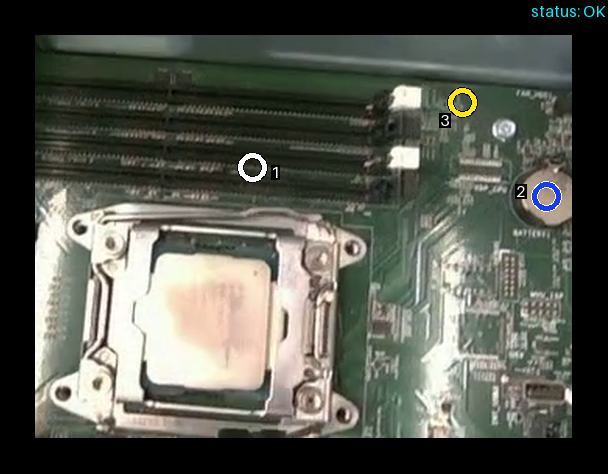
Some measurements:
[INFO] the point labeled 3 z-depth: 22.9 cm
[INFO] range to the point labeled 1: 21.6 cm
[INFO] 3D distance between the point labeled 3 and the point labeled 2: 4.3 cm
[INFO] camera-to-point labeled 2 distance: 22.4 cm
